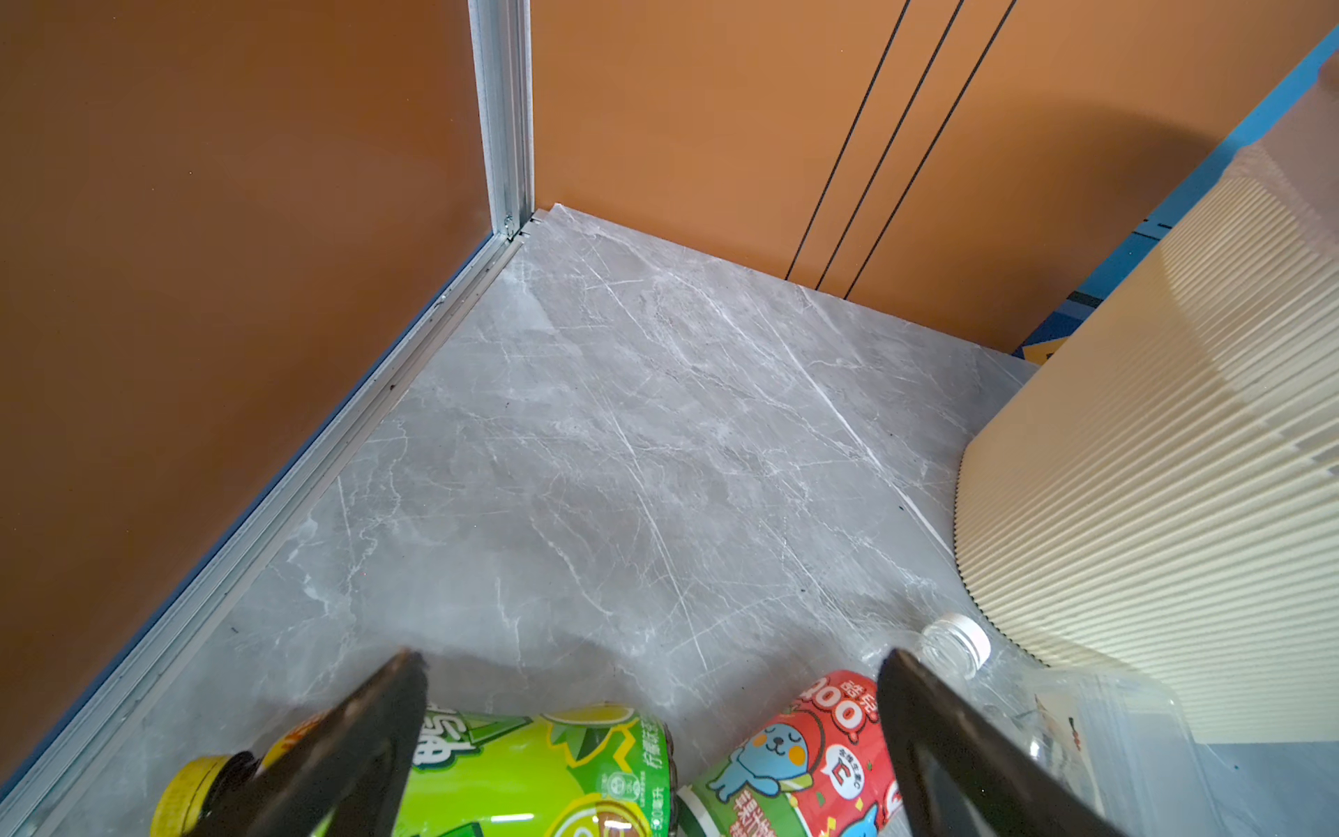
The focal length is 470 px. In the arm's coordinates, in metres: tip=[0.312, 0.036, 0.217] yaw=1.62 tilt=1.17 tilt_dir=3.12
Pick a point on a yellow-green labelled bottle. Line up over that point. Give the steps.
Yellow-green labelled bottle: pixel (522, 775)
Going straight down, the gripper lands at: (592, 762)
Gap right in the picture ~ -0.028 m
Gap up in the picture ~ -0.004 m
Picture right, in the arm's axes = (cos(yaw), sin(yaw)) = (cos(1.62), sin(1.62)) = (-0.049, 0.999)
Picture up, in the arm's axes = (-sin(yaw), cos(yaw)) = (-0.999, -0.049)
Move = gap right * picture right + gap up * picture up = -0.028 * (-0.049, 0.999) + (-0.004) * (-0.999, -0.049) = (0.005, -0.028) m
Target = tip + move = (0.312, 0.036) + (0.005, -0.028) = (0.317, 0.008) m
Length of the move = sqrt(0.005**2 + (-0.028)**2) = 0.028 m
Lined up to begin with (within 0.02 m)? 0.028 >= 0.02, so no
